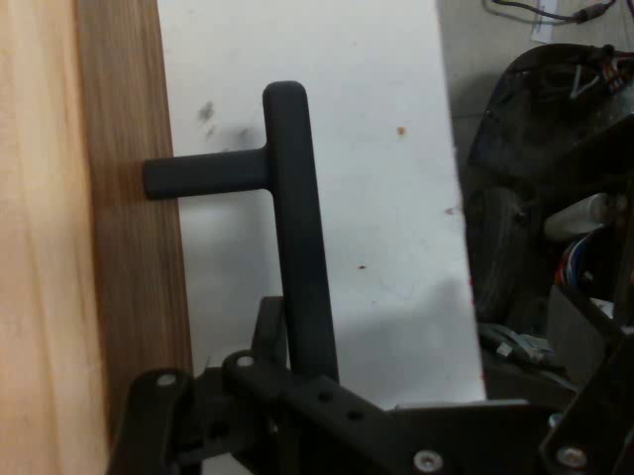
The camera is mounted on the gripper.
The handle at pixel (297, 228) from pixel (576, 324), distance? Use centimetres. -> 7.9 cm.
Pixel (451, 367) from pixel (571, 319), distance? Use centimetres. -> 8.1 cm.
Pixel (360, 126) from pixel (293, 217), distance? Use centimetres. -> 10.3 cm.
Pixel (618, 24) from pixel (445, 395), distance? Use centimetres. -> 108.4 cm.
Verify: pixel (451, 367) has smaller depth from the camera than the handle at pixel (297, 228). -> No.
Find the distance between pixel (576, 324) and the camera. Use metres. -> 0.162 m.
